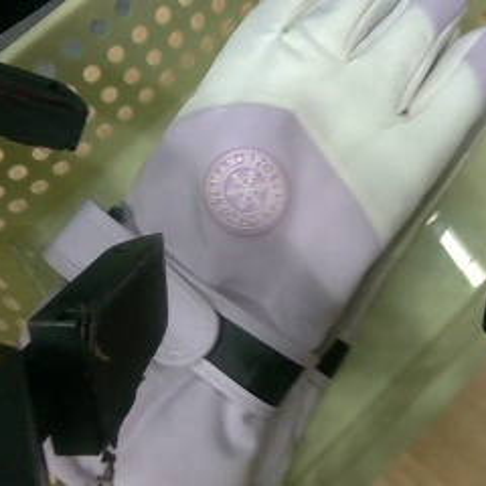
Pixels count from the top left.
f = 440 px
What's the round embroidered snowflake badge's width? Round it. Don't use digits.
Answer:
One inch.
